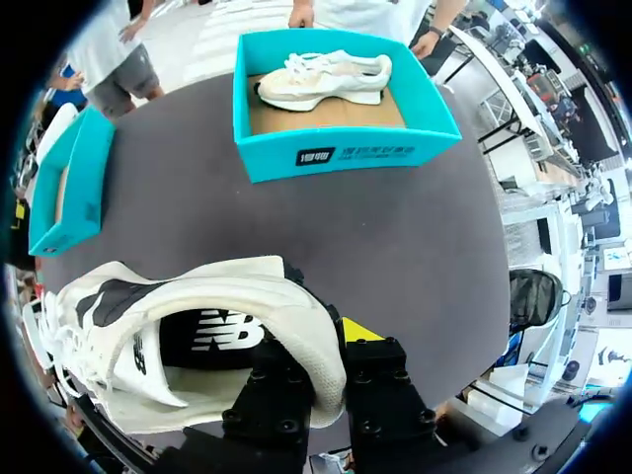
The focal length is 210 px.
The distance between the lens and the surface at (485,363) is 0.436 m.
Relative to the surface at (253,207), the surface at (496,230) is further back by 0.135 m.
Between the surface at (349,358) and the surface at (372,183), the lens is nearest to the surface at (349,358).
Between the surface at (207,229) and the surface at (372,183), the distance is 0.320 m.
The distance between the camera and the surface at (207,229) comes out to 0.319 m.
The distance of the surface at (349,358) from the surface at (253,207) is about 0.317 m.
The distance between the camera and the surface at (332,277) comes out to 0.359 m.
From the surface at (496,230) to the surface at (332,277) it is 0.515 m.
